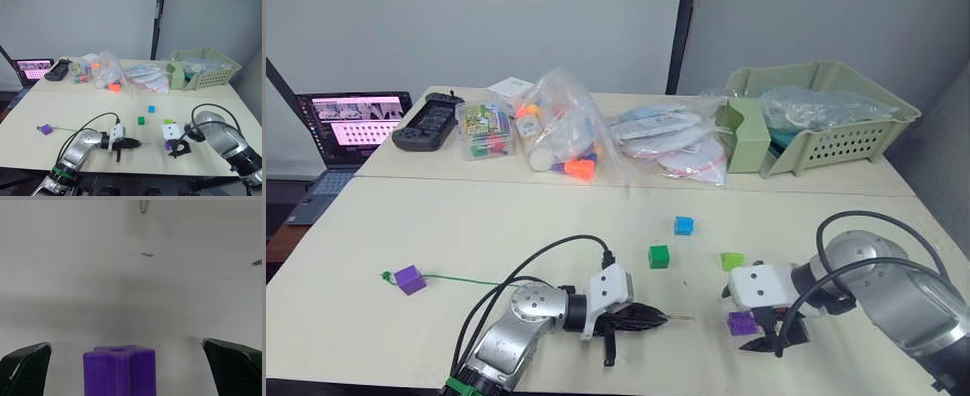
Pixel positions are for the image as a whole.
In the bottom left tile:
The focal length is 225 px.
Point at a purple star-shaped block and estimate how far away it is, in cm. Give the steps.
Position in the image: (120, 379)
Endpoints: (83, 385), (155, 383)
Size in pixels = sqrt((155 - 83)^2 + (385 - 383)^2) = 72 px
Real size ≈ 3.1 cm
Depth = focal length * real size / size in pixels = 225 * 3.1 / 72 = 9.7 cm
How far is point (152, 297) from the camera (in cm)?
11.6
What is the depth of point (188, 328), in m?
0.12
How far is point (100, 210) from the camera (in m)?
0.11
